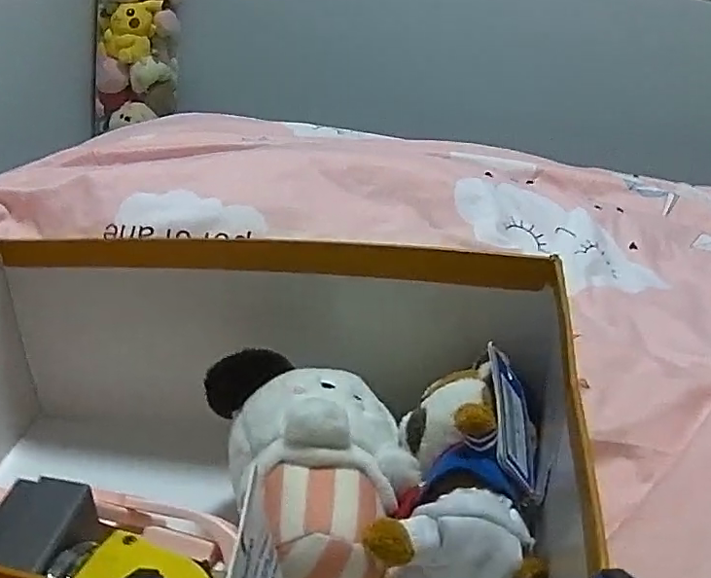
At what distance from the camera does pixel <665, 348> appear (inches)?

21 inches

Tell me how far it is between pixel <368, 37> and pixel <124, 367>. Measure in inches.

67 inches

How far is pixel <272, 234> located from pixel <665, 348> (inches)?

14 inches

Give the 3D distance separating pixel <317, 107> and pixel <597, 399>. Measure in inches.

69 inches

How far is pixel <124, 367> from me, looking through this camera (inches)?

16 inches

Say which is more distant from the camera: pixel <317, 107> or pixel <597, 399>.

pixel <317, 107>

